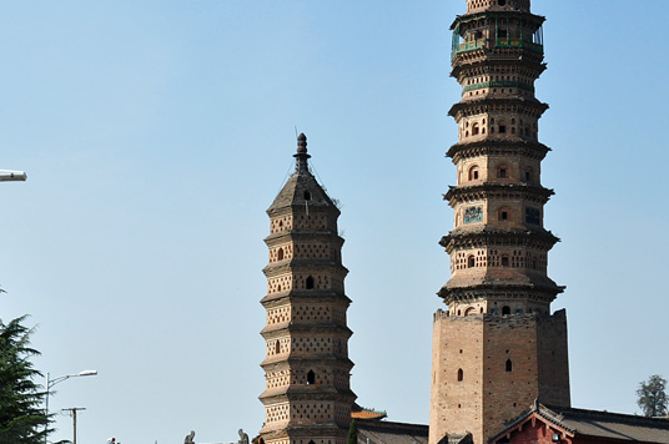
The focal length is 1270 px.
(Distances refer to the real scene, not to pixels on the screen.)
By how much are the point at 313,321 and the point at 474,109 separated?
1621 centimetres

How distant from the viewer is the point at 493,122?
7679 centimetres

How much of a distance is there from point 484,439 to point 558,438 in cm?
572

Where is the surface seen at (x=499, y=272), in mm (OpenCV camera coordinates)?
(9526, 2932, 74037)

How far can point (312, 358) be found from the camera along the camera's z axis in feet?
255

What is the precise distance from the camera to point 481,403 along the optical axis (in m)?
72.7

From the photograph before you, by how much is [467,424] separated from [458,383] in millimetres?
2475

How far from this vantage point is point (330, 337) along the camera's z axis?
78.2 m

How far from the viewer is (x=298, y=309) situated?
78686mm

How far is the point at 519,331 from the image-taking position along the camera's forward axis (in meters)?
72.9

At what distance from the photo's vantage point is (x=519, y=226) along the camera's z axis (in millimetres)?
74870

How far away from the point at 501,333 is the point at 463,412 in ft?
16.6

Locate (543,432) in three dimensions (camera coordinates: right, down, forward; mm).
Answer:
(11147, 11252, 68458)

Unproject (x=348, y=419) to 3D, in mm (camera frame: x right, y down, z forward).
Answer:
(868, 12061, 77256)

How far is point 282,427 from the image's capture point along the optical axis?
77030 millimetres

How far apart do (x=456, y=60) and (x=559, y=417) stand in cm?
2350

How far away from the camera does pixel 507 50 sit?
252 feet

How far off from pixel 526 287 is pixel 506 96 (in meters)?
11.7
